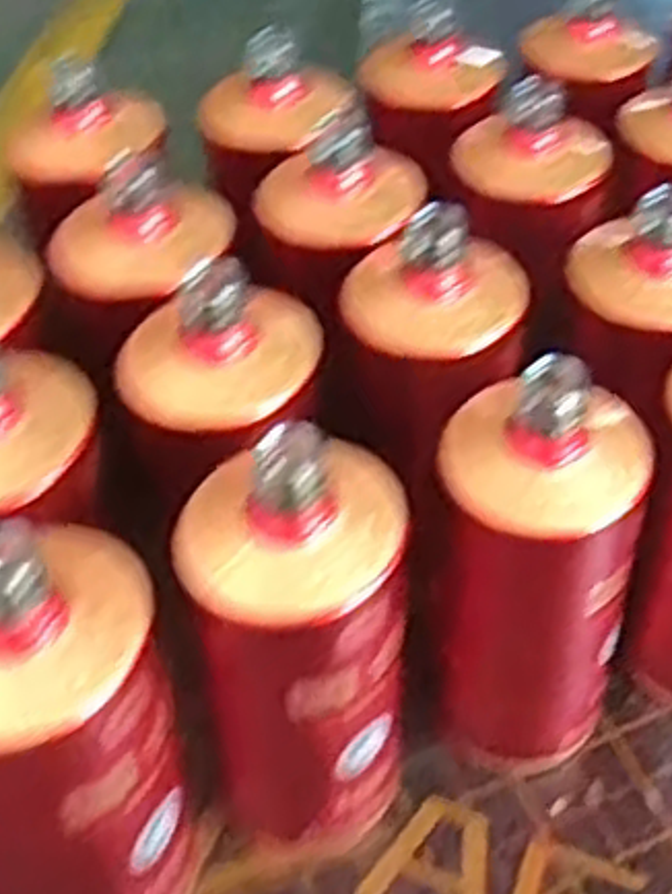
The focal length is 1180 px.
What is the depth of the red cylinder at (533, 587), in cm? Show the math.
Edges: (546, 354), (546, 769)
Actual size ≈ 17.8 cm
Apparent size = 769 - 354 = 415 px
Depth = focal length * actual size / apparent size = 1180 * 17.8 / 415 = 50.6 cm
